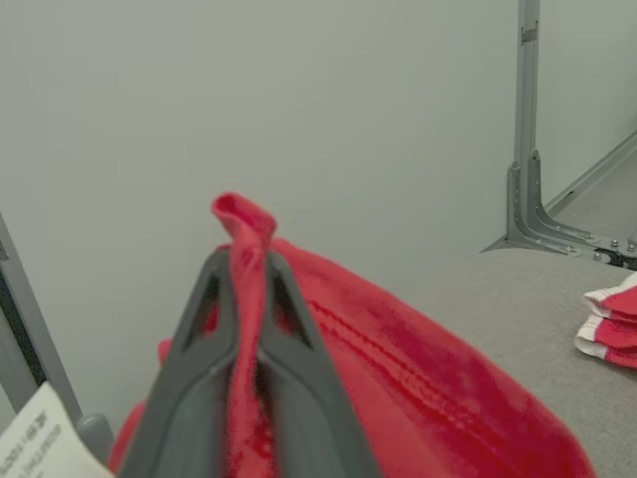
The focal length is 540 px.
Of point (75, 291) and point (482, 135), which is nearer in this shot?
point (75, 291)

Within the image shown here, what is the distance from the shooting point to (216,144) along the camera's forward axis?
64.5 centimetres

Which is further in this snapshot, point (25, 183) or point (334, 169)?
point (334, 169)

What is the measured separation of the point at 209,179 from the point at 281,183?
0.114m

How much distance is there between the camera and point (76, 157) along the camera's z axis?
535 mm

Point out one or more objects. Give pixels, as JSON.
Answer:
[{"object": "garment", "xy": [433, 423]}]

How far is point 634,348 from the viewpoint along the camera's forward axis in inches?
16.33

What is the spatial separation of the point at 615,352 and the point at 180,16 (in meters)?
0.514

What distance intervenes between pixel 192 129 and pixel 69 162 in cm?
14.8

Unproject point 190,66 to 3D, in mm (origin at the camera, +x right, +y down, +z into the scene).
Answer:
(-144, -197, 594)

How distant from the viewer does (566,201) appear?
1.289 m

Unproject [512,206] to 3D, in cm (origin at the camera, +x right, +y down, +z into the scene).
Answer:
(40.0, -6.9, 116.7)

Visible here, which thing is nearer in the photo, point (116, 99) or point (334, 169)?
point (116, 99)

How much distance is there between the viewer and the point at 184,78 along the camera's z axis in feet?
1.945

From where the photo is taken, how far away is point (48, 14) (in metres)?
0.479

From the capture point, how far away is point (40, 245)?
0.534 m

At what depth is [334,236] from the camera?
836 millimetres

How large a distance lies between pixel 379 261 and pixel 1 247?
0.592 m
